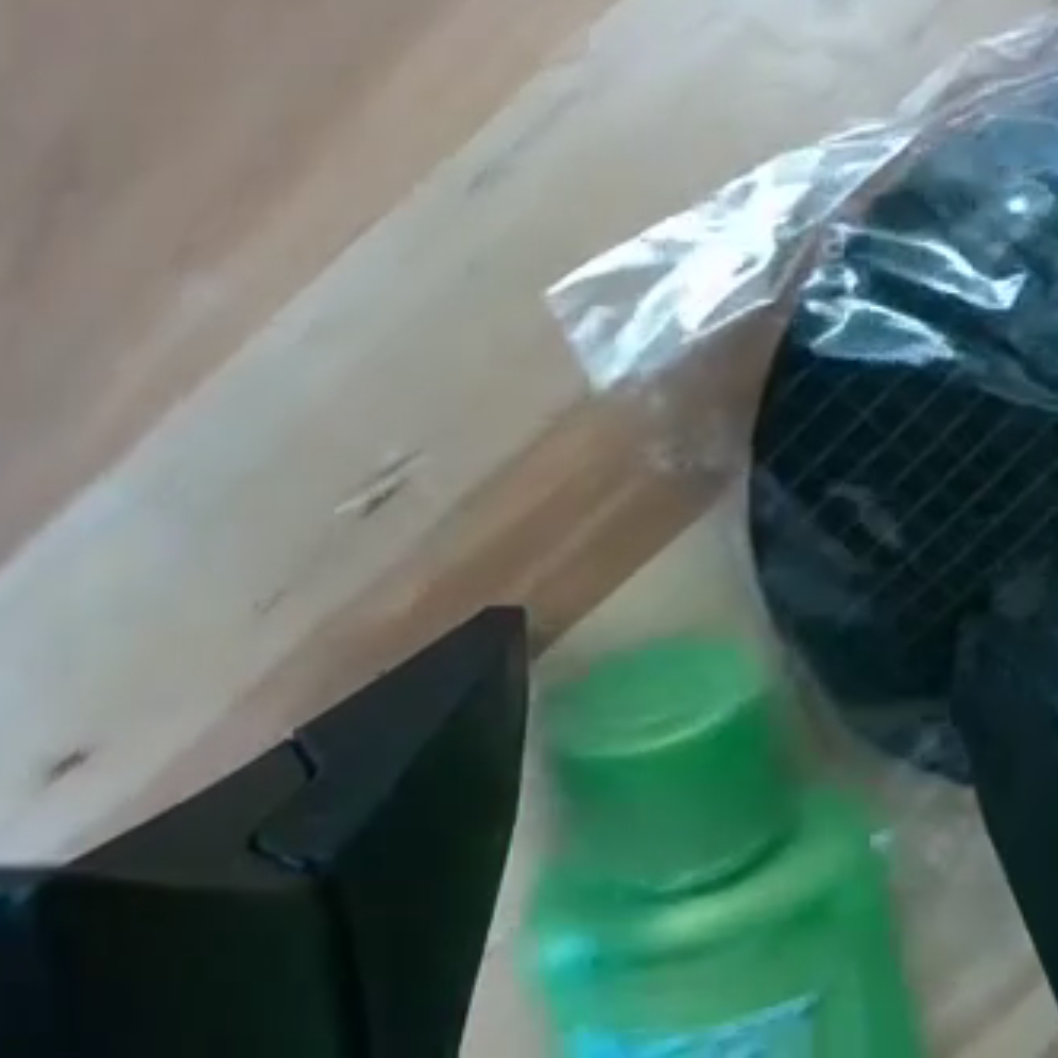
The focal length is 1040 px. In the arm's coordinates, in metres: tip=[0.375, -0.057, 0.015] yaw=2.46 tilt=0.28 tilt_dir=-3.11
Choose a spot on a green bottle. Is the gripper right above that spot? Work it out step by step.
Green bottle: pixel (718, 865)
Spot straight below the gripper: (743, 674)
Offset right in the picture ≈ -0.006 m
Offset up in the picture ≈ -0.015 m
Picture right, in the arm's axes = (cos(yaw), sin(yaw)) = (cos(2.46), sin(2.46)) = (-0.777, 0.630)
Picture up, in the arm's axes = (-sin(yaw), cos(yaw)) = (-0.630, -0.777)
Move = offset right · picture right + offset up · picture up = -0.006 · (-0.777, 0.630) + (-0.015) · (-0.630, -0.777) = (0.014, 0.008) m
Target = tip + move = (0.375, -0.057) + (0.014, 0.008) = (0.389, -0.049) m
Distance to move = √(0.014² + 0.008²) = 0.016 m
Lined up (within 0.02 m)? 0.016 < 0.02, so yes
